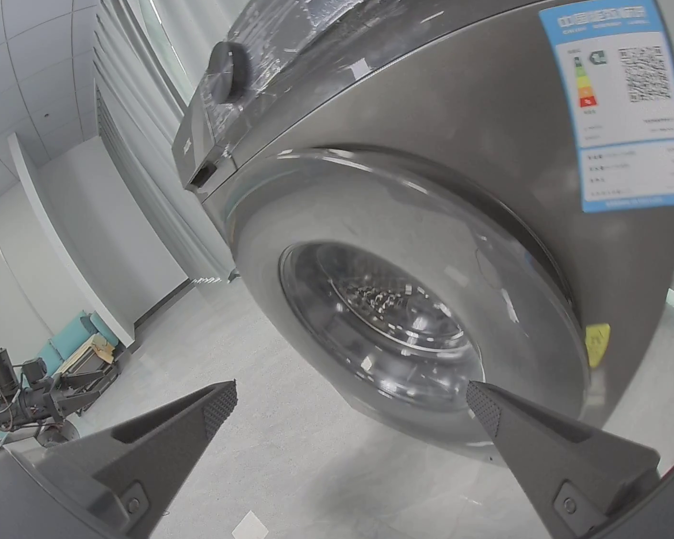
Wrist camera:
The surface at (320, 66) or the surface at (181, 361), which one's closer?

surface at (320, 66)

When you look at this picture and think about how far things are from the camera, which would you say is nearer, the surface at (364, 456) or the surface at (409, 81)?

surface at (409, 81)

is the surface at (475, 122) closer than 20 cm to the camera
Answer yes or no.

yes

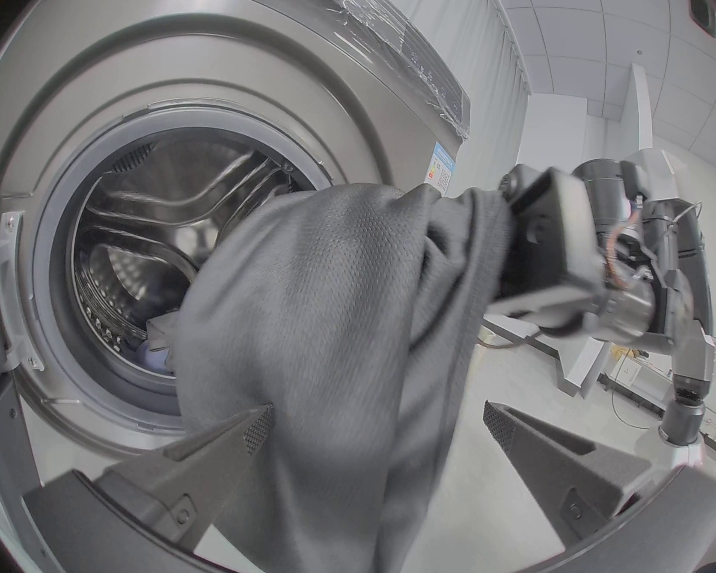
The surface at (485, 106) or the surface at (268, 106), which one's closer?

surface at (268, 106)

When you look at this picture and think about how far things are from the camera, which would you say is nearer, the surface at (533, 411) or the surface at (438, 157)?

surface at (438, 157)

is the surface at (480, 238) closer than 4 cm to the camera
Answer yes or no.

no

